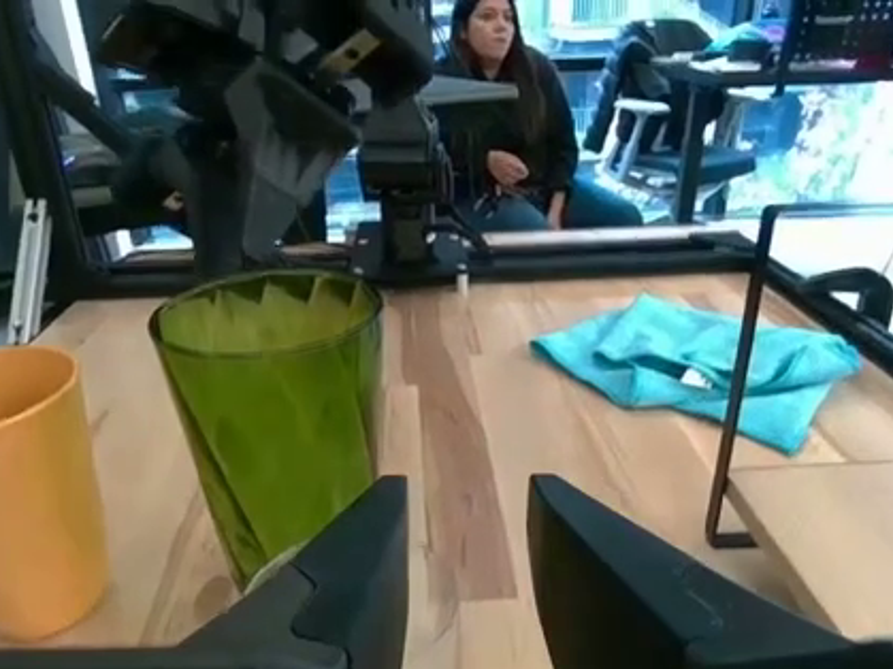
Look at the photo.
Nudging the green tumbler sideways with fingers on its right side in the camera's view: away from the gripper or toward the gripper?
away from the gripper
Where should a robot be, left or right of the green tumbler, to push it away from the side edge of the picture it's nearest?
left
